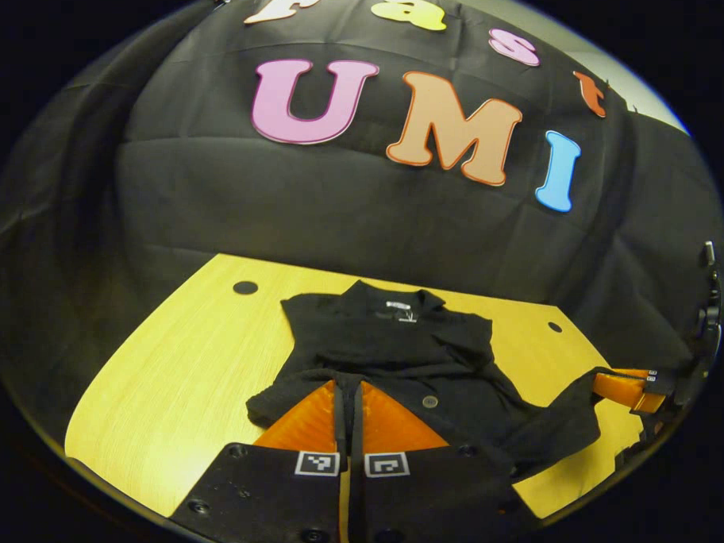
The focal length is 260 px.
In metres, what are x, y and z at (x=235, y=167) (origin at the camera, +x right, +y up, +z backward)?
(-0.303, 0.287, -0.505)

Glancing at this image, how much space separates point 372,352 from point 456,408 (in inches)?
5.71

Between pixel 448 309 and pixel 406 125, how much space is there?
0.512m

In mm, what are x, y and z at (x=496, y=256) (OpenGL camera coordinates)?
(383, 51, -642)

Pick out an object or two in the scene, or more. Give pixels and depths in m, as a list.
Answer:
- yellow wooden table (179, 377): 0.230 m
- black button-up garment (393, 345): 0.354 m

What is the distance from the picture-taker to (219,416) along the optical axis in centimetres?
20.3

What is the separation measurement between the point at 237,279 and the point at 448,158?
0.581 metres

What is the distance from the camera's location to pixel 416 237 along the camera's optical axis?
24.75 inches

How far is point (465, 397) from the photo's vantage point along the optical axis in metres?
0.283

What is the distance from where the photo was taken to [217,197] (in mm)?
528

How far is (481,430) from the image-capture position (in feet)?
0.745

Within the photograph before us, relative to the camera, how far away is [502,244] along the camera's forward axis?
624 millimetres

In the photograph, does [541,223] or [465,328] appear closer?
[465,328]

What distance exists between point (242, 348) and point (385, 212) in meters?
0.464

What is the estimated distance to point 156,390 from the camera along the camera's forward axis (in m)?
0.195

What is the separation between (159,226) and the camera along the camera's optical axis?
52.2 centimetres

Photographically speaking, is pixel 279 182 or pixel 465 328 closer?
pixel 465 328
